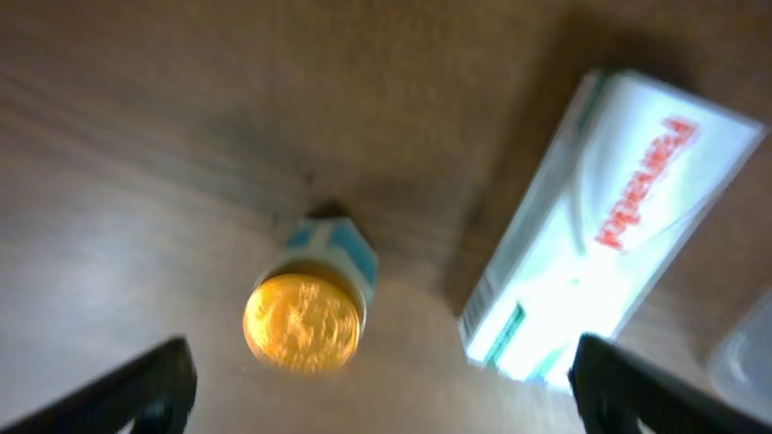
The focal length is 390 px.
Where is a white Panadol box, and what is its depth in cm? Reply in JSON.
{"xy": [649, 150], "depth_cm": 12.7}
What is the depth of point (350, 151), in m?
0.16
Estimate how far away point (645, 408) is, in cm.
6.9
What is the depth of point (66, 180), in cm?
17.0
